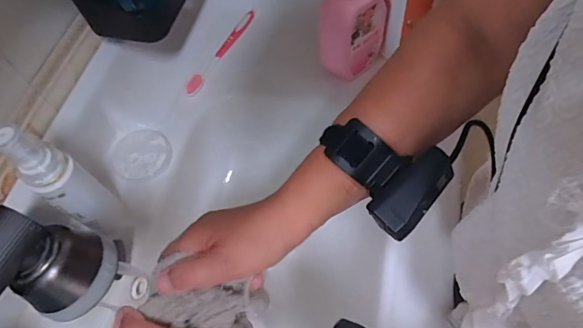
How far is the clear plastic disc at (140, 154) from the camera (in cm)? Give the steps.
Opposite edges: (109, 154), (172, 154)
Real size parallel to the image plane ≈ 8.1 cm
Apparent size = 172 - 109 = 63 px
Focal length ≈ 410 px
Distance from the camera = focal length · real size / apparent size = 410 · 8.1 / 63 = 52.7 cm
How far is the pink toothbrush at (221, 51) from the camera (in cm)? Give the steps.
Opposite edges: (255, 14), (186, 94)
Real size parallel to the image plane ≈ 15.5 cm
Apparent size = √((255 - 186)² + (94 - 14)²) = 106 px
Distance from the camera = focal length · real size / apparent size = 410 · 15.5 / 106 = 60.0 cm
